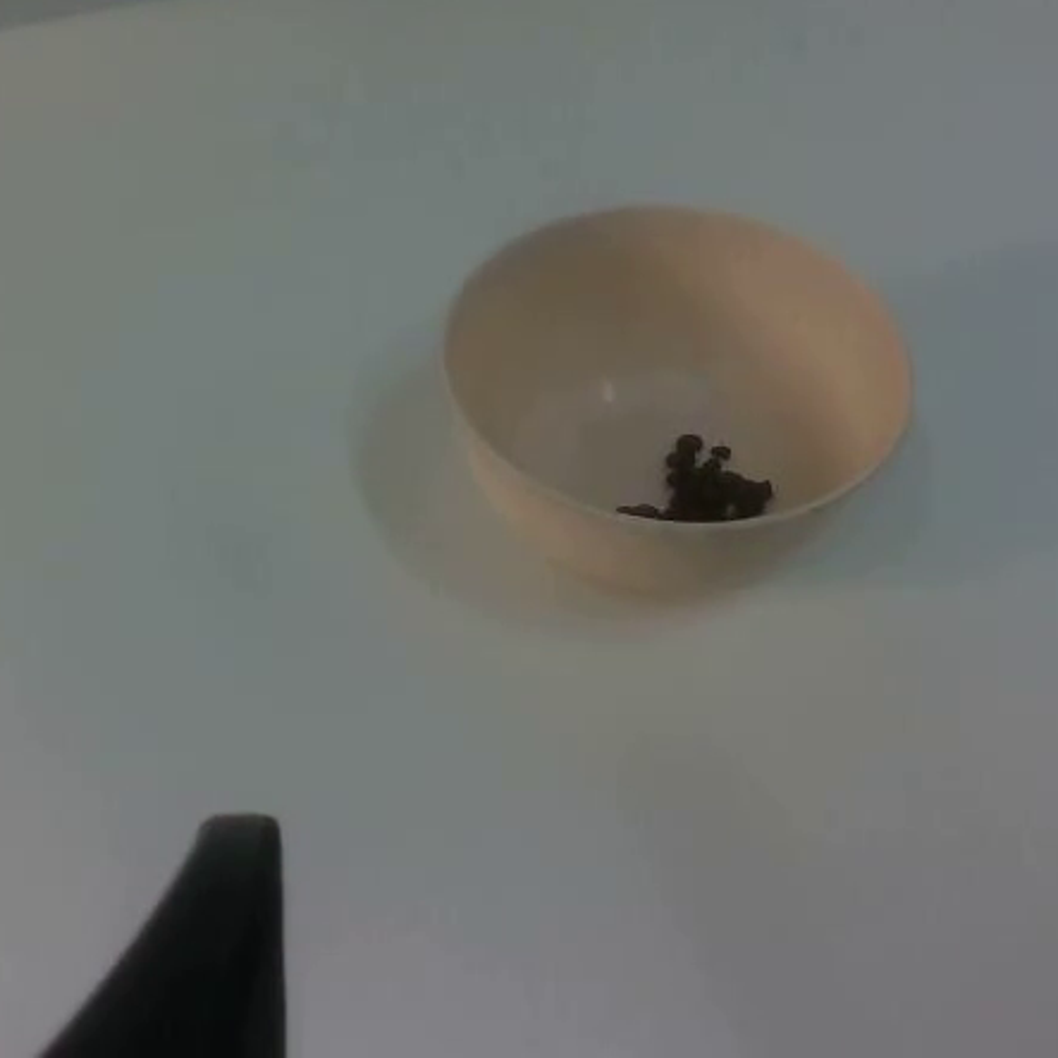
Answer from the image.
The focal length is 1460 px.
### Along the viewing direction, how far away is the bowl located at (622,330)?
53 centimetres

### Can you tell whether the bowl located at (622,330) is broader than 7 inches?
no

